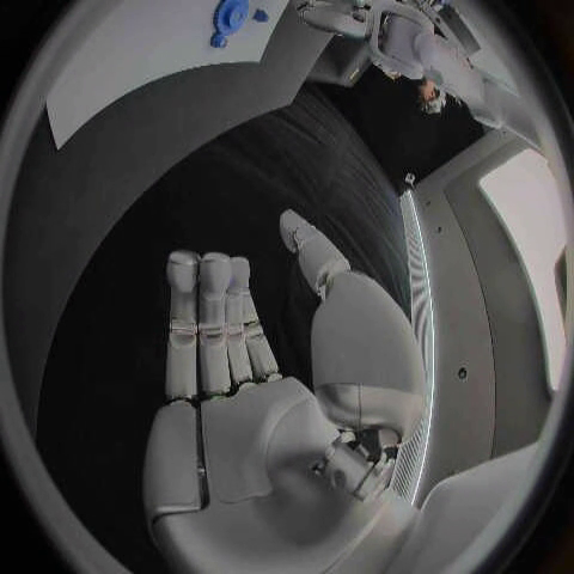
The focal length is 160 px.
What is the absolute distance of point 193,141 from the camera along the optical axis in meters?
0.27

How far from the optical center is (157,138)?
17.1 cm

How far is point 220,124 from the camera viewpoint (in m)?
0.31

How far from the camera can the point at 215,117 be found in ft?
0.90

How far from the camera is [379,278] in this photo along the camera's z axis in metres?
1.14

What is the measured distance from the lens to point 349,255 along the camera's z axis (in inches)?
38.01

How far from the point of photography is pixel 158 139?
0.17 metres

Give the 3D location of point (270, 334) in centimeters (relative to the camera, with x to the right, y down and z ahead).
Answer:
(-4.0, 13.4, 55.7)

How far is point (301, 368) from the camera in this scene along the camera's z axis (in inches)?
22.96

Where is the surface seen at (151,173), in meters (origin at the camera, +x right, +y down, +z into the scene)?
(-0.240, -0.166, 0.209)

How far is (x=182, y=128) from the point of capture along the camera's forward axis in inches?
8.26
